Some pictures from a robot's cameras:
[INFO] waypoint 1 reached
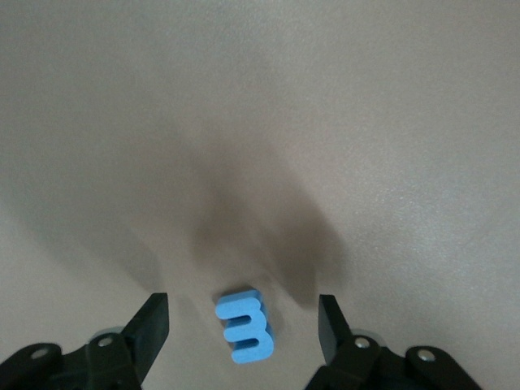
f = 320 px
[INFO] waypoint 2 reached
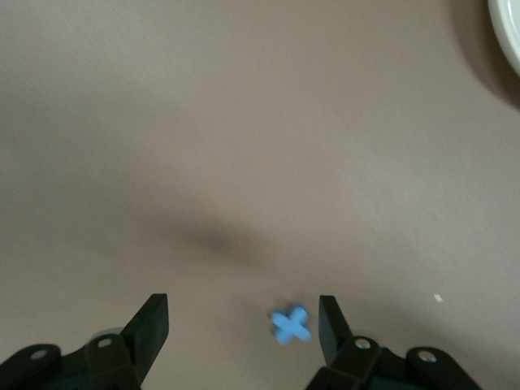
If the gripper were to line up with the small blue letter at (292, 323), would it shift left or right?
Right, that's it.

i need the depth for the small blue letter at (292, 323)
I'd estimate 22.0 cm.

